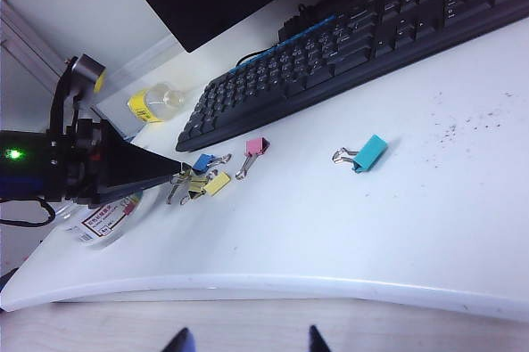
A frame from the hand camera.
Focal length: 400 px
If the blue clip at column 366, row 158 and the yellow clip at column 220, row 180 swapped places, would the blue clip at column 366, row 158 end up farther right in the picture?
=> No
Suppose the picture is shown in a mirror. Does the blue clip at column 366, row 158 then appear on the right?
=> No
